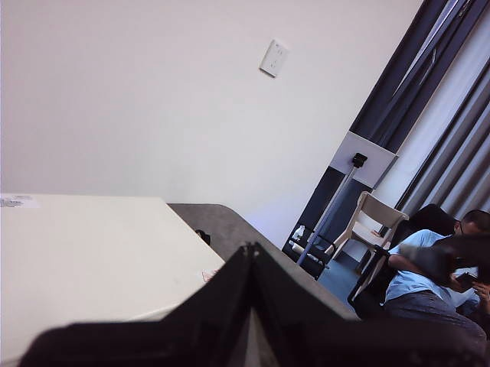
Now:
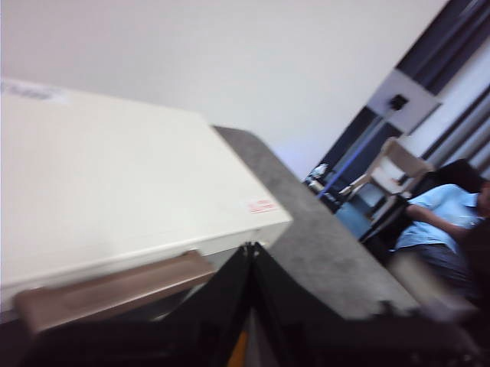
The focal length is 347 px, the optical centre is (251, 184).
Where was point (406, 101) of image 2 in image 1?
[365, 158]
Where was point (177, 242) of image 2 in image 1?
[132, 317]
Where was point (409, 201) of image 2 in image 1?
[390, 251]
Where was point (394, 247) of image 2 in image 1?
[384, 300]
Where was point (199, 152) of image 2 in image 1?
[158, 232]
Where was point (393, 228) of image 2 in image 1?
[380, 281]
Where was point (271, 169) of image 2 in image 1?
[244, 237]
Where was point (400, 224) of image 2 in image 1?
[386, 276]
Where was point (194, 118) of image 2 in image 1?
[154, 202]
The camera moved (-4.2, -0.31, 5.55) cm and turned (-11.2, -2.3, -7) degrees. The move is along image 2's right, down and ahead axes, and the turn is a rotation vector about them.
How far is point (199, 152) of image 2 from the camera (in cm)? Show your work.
In image 1: (158, 232)
Lens distortion: small
Without the rotation = (158, 232) rotated by (11.2, 2.3, 7) degrees = (172, 153)
Disparity in x = 172 - 199 = -27 px
Pixels from centre = 172 - 251 = -79 px
Depth = (focal length · move right - pixels from centre · move ahead) / disparity = (347 · (-4.2) - (-79) · 5.55) / (-27) = (-1457.4 - (-438.45)) / (-27) = -1018.95 / (-27) = 37.7 cm
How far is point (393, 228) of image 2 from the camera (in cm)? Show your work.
In image 1: (380, 281)
Lens distortion: small
Without the rotation = (380, 281) rotated by (11.2, 2.3, 7) degrees = (382, 227)
Disparity in x = 382 - 393 = -11 px
Pixels from centre = 382 - 251 = 131 px
Depth = (focal length · move right - pixels from centre · move ahead) / disparity = (347 · (-4.2) - 131 · 5.55) / (-11) = (-1457.4 - 727.05) / (-11) = -2184.45 / (-11) = 198.6 cm
